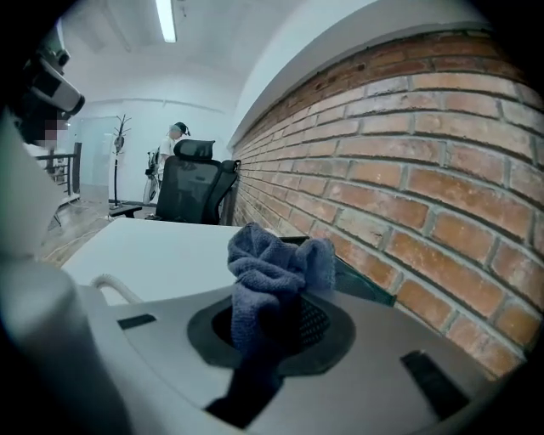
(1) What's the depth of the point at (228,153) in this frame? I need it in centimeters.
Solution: 249.1 cm
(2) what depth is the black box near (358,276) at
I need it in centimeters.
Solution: 21.5 cm
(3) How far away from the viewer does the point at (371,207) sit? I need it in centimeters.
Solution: 22.5 cm
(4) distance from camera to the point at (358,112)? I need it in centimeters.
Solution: 24.3 cm
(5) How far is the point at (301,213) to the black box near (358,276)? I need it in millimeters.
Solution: 251 mm
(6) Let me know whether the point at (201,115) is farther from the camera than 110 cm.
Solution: Yes
